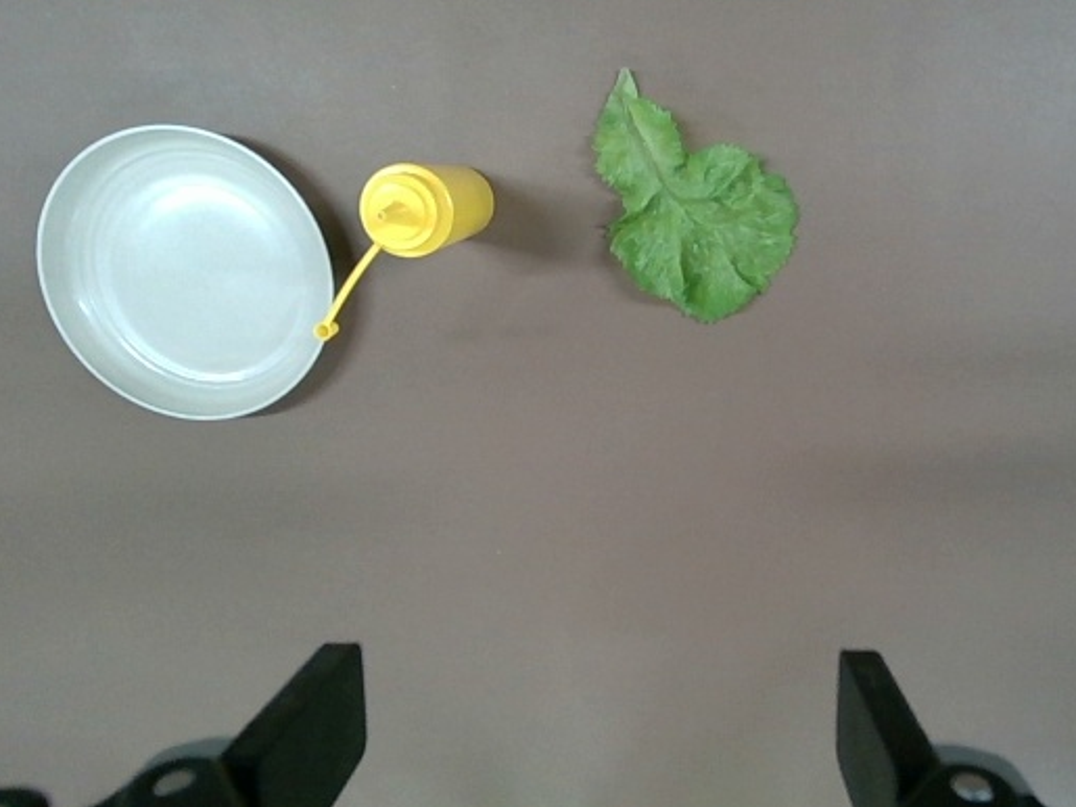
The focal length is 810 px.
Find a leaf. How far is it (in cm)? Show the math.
Pixel: (705, 233)
Endpoints: (596, 153), (774, 274)
Span in the image = √((774 - 596)² + (274 - 153)²) = 215 px
Actual span ≈ 14.4 cm
Distance from the camera = focal length · actual span / span in the image = 810 · 14.4 / 215 = 54.3 cm
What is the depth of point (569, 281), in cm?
56.3
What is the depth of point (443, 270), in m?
0.561
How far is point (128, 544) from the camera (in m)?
0.615
